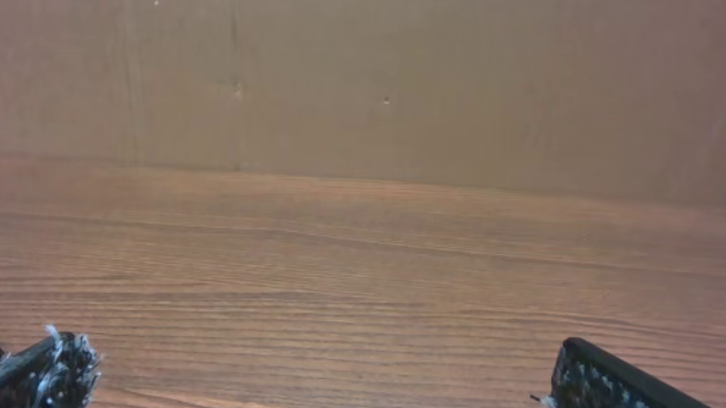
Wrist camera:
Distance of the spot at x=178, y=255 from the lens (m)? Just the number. 0.45
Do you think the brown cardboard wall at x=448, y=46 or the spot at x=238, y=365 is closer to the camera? spot at x=238, y=365
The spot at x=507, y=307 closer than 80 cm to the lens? Yes.
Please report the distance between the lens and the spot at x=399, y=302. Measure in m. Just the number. 0.42
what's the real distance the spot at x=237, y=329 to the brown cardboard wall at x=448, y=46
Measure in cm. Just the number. 41
